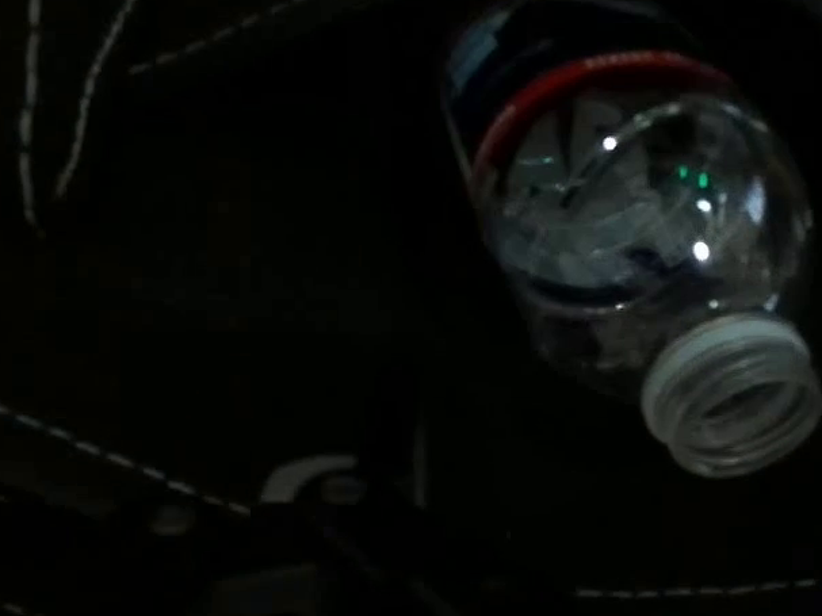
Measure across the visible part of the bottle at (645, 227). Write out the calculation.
True size ≈ 5.3 cm
Edges: (513, 289), (789, 160)
Size in pixels = √((789 − 513)² + (289 − 160)²) = 305 px
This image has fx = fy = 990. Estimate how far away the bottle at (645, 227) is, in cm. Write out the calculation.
Depth = focal length × true size ÷ size in pixels = 990 × 5.3 ÷ 305 = 17.2 cm
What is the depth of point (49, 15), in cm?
13.6
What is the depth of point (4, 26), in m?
0.135
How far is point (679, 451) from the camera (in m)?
0.159
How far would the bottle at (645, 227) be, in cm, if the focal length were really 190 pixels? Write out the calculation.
Depth = focal length × true size ÷ size in pixels = 190 × 5.3 ÷ 305 = 3.3 cm
